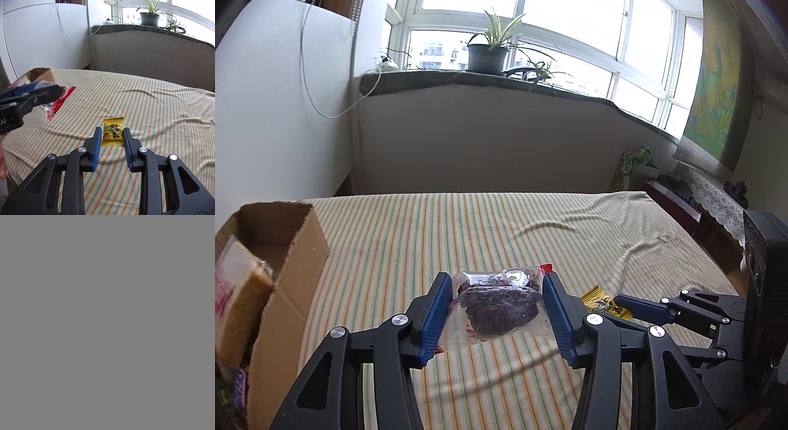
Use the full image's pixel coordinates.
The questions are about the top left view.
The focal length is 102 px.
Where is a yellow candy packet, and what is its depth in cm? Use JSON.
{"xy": [113, 131], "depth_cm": 10.5}
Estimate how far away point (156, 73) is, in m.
0.67
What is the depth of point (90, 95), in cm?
26.5
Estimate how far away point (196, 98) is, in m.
0.23
